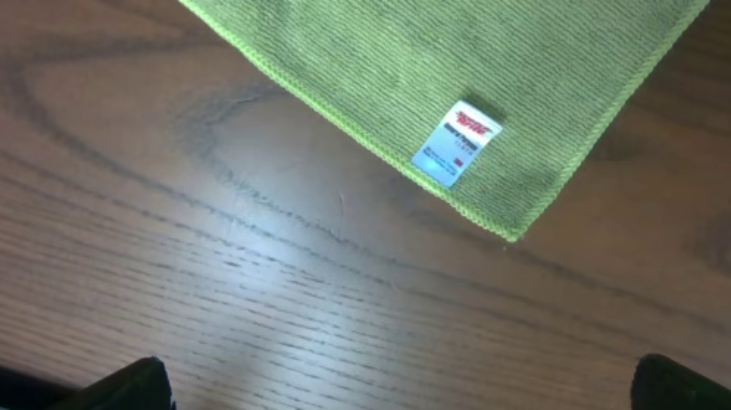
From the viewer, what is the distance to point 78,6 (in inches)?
8.78

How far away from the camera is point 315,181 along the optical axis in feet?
0.73

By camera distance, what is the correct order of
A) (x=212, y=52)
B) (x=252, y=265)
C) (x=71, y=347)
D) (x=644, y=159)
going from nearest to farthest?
(x=644, y=159) < (x=212, y=52) < (x=252, y=265) < (x=71, y=347)

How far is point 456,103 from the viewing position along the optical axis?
20.2cm

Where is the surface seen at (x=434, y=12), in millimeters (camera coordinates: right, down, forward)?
(29, -79, 197)

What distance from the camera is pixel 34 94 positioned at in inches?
9.30

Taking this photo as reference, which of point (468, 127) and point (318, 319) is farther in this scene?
point (318, 319)

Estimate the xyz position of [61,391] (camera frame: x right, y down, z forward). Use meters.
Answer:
(-0.171, 0.106, 0.275)

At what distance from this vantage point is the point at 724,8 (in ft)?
0.59

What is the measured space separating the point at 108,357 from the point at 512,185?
231 millimetres

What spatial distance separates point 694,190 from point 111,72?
10.48 inches

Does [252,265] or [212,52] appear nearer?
[212,52]

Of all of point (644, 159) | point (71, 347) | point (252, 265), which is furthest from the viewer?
point (71, 347)

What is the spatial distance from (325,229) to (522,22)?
0.12 metres

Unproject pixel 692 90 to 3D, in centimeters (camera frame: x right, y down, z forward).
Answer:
(13.5, -4.7, 18.8)

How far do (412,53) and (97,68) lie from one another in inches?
5.73

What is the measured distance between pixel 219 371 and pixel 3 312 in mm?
124

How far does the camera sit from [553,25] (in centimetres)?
19.1

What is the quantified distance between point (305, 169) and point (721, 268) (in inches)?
7.58

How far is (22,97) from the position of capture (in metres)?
0.24

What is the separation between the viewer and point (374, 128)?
209 millimetres

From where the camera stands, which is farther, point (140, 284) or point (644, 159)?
point (140, 284)

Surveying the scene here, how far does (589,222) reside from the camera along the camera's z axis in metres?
0.21
